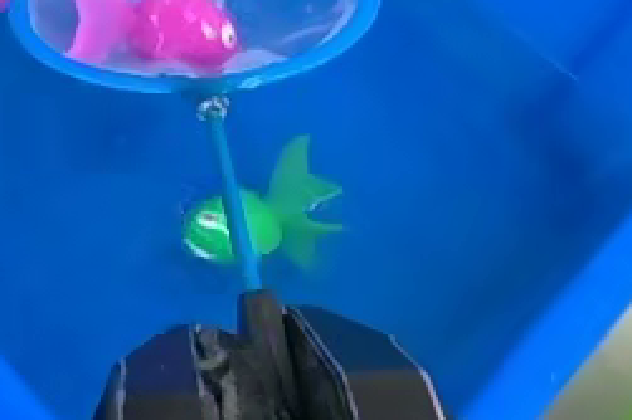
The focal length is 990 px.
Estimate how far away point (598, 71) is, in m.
0.26
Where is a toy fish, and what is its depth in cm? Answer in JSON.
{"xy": [177, 23], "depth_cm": 19.8}
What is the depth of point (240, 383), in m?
0.08
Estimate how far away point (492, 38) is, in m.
0.27
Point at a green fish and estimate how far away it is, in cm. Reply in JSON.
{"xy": [278, 217], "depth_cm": 23.4}
